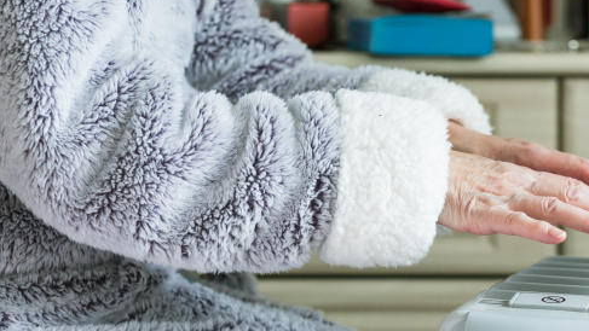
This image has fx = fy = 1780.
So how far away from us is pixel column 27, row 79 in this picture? 1.19 m
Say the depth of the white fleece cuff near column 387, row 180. 1.21 m
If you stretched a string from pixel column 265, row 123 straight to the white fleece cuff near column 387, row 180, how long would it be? 0.09 m
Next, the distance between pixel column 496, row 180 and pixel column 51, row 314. 0.36 m
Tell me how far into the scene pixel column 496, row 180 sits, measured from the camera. 1.26 m
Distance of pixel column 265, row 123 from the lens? 1.22 m
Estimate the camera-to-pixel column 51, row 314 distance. 1.34 m
